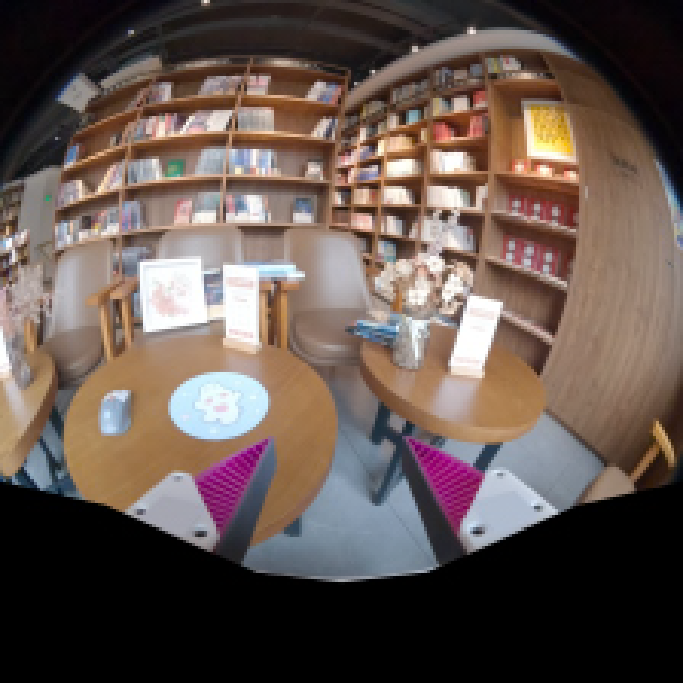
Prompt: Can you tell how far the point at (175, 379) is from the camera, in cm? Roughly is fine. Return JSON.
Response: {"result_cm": 49}

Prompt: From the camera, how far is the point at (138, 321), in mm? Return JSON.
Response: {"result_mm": 1546}

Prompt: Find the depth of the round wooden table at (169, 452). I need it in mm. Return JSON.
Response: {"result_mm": 322}

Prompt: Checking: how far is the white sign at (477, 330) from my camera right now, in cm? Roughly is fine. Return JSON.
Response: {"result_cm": 63}

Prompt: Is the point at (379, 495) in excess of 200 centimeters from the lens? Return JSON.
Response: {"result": false}

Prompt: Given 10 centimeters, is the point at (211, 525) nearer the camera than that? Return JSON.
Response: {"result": true}

